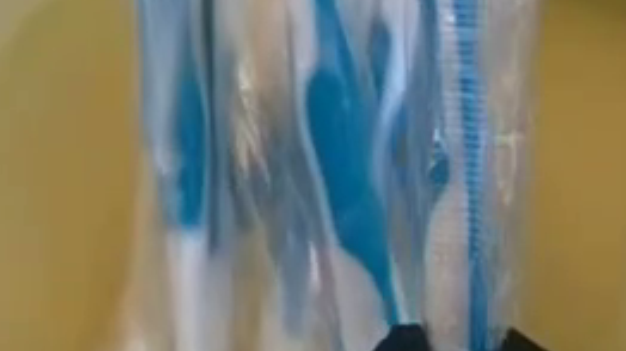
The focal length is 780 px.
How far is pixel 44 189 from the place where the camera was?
0.640 feet

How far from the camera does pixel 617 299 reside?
168 mm

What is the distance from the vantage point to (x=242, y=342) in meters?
0.14

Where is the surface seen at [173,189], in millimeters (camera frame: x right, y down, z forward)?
(-23, 3, 135)

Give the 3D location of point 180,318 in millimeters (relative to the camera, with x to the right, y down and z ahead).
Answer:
(-23, 25, 135)

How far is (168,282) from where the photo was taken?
13.8 cm

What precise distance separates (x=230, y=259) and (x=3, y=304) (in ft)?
0.26

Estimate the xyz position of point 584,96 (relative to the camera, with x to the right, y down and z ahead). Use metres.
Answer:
(0.067, -0.019, 0.186)

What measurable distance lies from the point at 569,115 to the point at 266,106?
3.53 inches

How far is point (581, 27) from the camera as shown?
0.19 meters

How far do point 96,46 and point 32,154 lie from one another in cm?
3.2

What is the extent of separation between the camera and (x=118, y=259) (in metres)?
0.19

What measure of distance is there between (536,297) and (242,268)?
0.07 m

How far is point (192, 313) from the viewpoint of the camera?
0.13m

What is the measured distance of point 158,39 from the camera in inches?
5.25

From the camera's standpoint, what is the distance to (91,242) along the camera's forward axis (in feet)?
0.62
